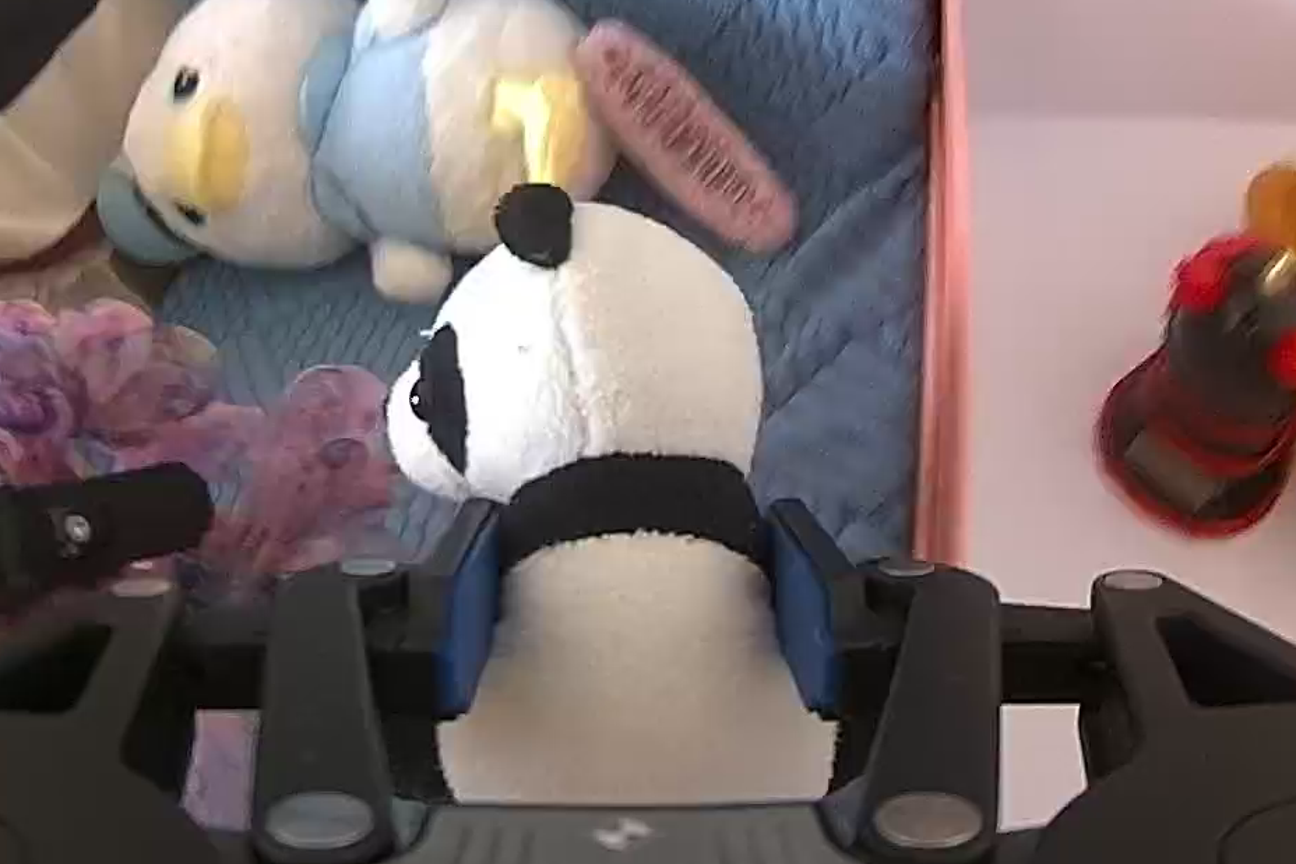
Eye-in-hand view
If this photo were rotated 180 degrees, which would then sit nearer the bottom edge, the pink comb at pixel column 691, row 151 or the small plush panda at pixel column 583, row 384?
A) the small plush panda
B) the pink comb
B
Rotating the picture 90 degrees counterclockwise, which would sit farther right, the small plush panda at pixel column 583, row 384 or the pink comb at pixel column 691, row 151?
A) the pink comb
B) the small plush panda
B
